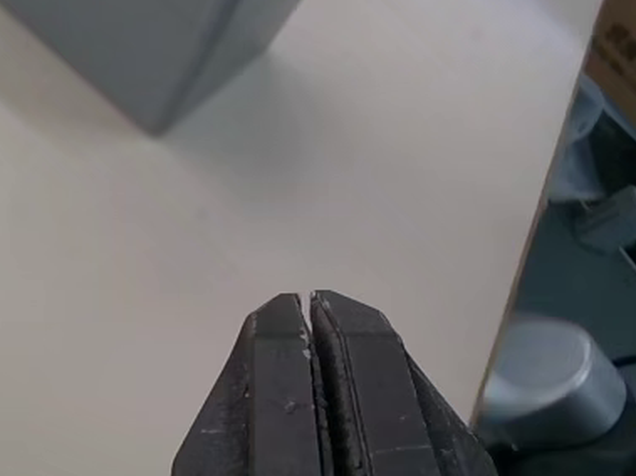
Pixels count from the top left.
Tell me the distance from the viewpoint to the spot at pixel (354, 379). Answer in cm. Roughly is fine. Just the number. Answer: 7
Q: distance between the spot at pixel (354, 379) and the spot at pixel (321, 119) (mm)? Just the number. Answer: 177
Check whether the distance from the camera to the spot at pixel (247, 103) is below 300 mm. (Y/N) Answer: Y
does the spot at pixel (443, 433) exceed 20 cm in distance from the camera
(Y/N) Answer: N
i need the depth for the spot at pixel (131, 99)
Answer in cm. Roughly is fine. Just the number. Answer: 19
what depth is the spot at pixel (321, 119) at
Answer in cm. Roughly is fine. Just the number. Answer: 24
